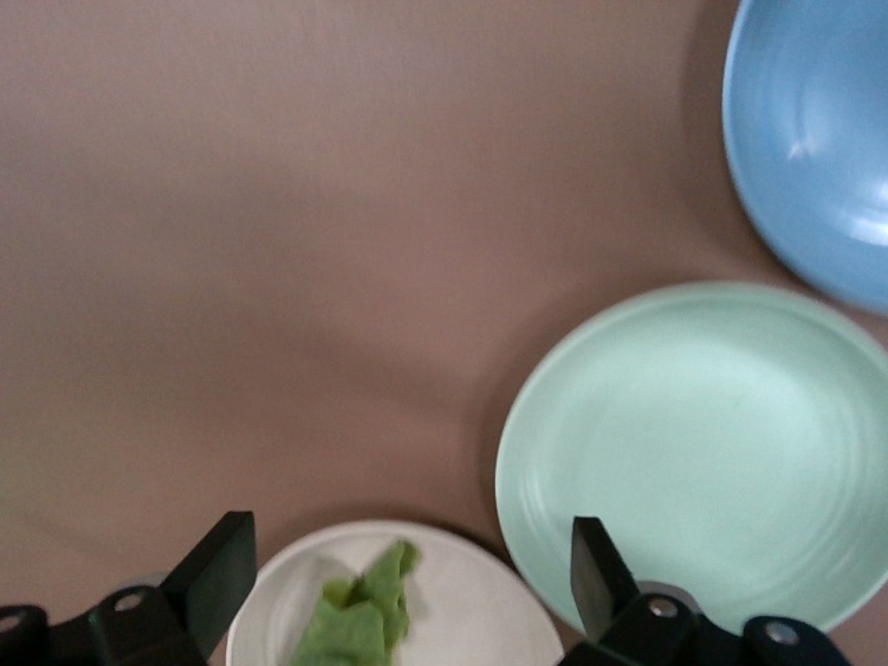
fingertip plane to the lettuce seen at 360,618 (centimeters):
13.3
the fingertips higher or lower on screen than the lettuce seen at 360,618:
higher
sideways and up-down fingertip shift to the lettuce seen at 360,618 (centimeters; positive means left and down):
[4.0, 11.0]
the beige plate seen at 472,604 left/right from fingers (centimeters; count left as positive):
-2.4
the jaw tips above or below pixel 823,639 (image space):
above
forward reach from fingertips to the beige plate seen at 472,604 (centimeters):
13.6
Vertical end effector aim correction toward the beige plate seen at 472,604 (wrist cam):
down
